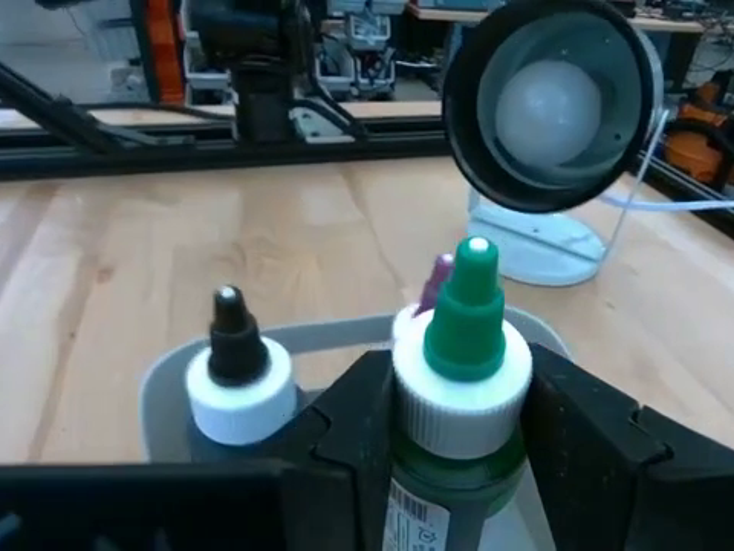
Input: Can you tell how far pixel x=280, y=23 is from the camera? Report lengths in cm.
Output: It's 40.6 cm away.
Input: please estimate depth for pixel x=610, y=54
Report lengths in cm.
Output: That's 24.4 cm.
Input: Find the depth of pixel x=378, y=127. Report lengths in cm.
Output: 52.6 cm from the camera.
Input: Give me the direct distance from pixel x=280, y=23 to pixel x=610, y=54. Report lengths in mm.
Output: approx 268 mm
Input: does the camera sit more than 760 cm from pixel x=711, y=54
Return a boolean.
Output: false
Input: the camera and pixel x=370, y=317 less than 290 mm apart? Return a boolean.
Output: true
